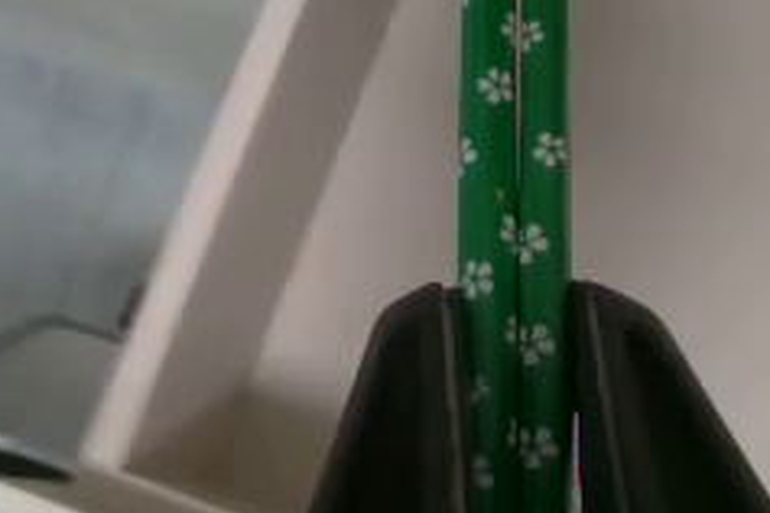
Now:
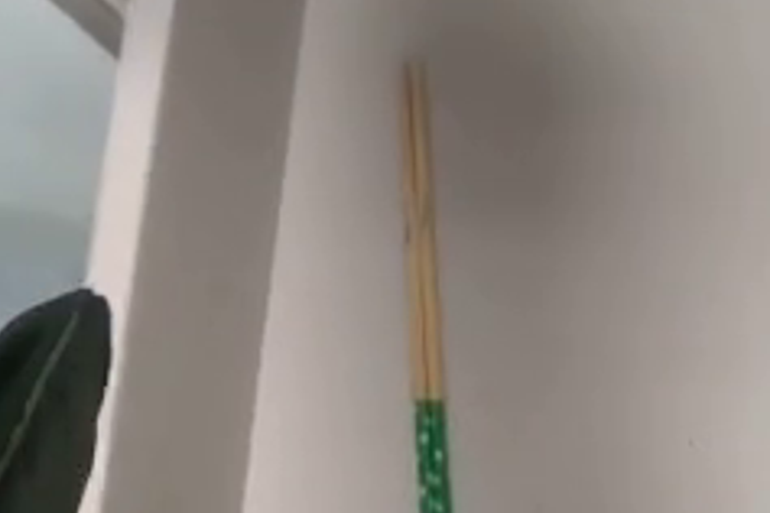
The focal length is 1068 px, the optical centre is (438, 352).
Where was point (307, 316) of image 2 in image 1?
[367, 171]
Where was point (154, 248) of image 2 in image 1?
[284, 72]
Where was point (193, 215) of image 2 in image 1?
[314, 59]
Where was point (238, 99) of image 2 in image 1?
out of view
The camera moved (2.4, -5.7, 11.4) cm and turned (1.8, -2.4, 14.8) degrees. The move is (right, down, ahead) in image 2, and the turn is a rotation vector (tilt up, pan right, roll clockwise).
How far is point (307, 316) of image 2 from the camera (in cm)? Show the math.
Match in image 1: (367, 171)
Lens distortion: small
With the camera's turn undone = (367, 171) rotated by (-1.8, 2.4, -14.8) degrees = (372, 224)
Parallax in y = 224 − 316 = -92 px
Pixels from centre = 224 − 352 = -128 px
Depth = (focal length × move down − pixels from centre × move ahead) / parallax = (1068 × (-5.7) − (-128) × 11.4) / (-92) = (-6087.6 − (-1459.2)) / (-92) = -4628.4 / (-92) = 50.3 cm
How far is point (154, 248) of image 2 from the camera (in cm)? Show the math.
Match in image 1: (284, 72)
Lens distortion: small
With the camera's turn undone = (284, 72) rotated by (-1.8, 2.4, -14.8) degrees = (269, 151)
Parallax in x = 269 − 154 = 115 px
Pixels from centre = 269 − 438 = -169 px
Depth = (focal length × move right − pixels from centre × move ahead) / parallax = (1068 × 2.4 − (-169) × 11.4) / 115 = (2563.2 − (-1926.6)) / 115 = 4489.8 / 115 = 39.0 cm
